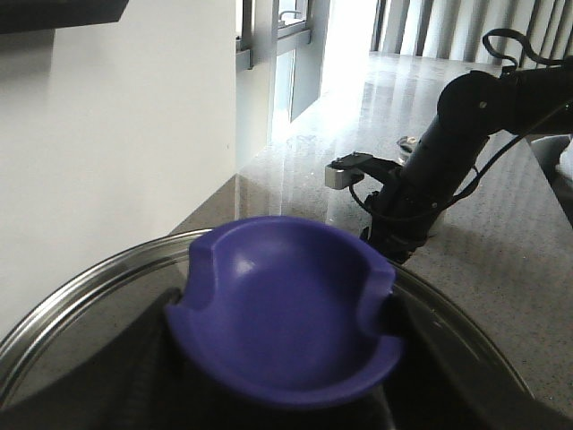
Guess how far the white wall at pixel (116, 135) is from the lens. Measure in cm. Format: JSON Answer: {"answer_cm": 47.5}
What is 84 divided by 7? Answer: 84 divided by 7 is 12.
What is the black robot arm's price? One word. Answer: Unknown
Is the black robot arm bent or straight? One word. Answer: Bent
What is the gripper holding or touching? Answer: It appears to be holding a rounded, shiny bluish-purple object.
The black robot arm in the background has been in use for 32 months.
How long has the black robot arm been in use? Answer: 32 months
How much distance lies between the white wall at pixel (116, 135) and the spot at (203, 167), point to point, in cm? Format: JSON Answer: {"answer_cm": 22.4}
